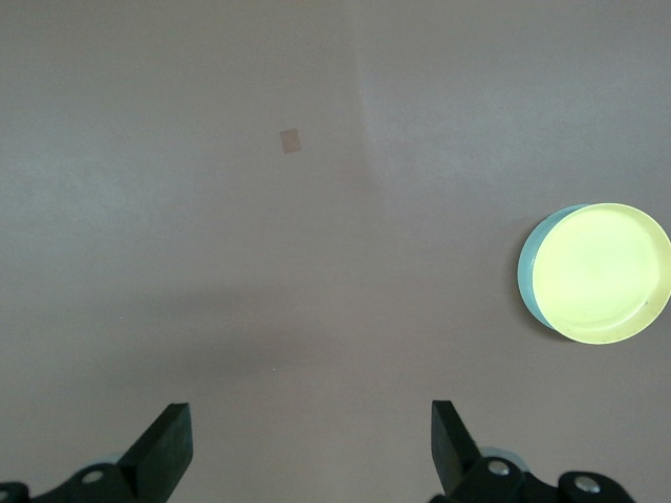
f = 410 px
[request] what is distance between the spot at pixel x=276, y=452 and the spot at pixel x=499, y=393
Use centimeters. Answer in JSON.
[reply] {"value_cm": 33.4}
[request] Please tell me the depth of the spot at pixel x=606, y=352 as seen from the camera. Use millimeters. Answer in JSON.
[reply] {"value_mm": 570}
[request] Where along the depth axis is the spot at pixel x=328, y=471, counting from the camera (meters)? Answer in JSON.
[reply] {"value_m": 0.594}
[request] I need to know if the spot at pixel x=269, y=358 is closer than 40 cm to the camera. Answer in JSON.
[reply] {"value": false}
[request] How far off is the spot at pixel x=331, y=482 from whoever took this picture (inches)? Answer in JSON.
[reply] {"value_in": 23.5}
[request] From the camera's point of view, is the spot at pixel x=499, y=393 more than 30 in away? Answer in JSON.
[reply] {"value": false}
